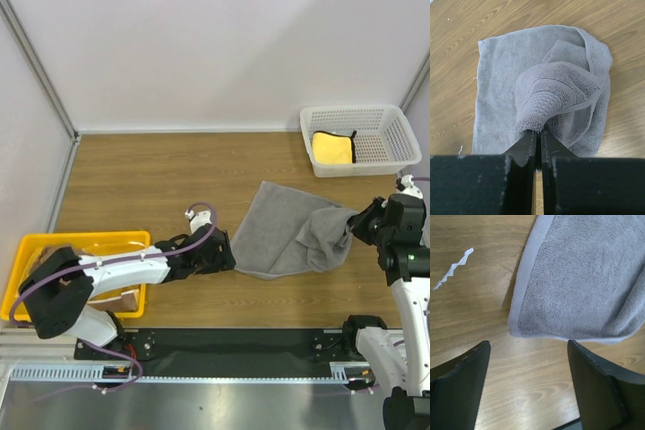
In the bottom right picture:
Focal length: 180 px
How far ahead of your fingertips is the small white scrap near (455, 267), counting only the way the gripper faces (inches)? Tell me briefly. -> 1.9 in more.
How far forward, along the gripper's axis, is the grey towel near (586, 282) from the tips of the jaws (inches)? Tell me briefly. -> 3.3 in or so.
so is the grey towel near (586, 282) left of the tool tip or what -> No.
The small white scrap near (455, 267) on the left side of the tool? -> Yes.
